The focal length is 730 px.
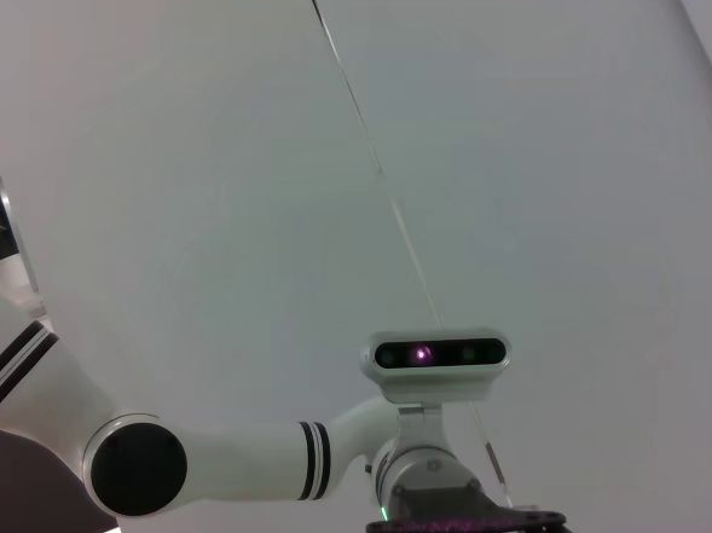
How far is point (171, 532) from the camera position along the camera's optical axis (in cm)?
75.7

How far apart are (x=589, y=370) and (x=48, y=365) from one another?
22.40 inches

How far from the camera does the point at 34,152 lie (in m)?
0.887

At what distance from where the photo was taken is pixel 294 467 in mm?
523

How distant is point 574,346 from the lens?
32.24 inches

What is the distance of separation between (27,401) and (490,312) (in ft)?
1.680

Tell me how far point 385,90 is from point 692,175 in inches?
14.43

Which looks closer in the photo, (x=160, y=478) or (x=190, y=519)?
(x=160, y=478)

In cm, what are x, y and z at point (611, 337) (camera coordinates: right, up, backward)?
(28.3, -7.9, -81.7)

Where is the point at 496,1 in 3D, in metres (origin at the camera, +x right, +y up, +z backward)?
(0.170, 0.321, -0.898)

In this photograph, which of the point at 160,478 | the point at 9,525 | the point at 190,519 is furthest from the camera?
the point at 9,525

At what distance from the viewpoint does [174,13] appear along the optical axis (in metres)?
0.912

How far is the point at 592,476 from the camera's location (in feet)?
2.618

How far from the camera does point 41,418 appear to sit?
475 mm

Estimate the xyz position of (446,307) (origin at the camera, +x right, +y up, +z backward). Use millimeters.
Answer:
(104, -47, -835)

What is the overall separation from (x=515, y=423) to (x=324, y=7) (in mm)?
548

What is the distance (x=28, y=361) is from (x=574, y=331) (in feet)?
1.878

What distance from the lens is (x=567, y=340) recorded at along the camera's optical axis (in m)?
0.821

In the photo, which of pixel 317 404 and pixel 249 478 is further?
pixel 317 404

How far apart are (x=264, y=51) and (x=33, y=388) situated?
1.833 ft

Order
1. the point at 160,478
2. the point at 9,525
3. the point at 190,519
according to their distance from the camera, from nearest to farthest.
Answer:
the point at 160,478 → the point at 190,519 → the point at 9,525

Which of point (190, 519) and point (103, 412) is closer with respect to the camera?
point (103, 412)

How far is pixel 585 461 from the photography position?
0.800 metres
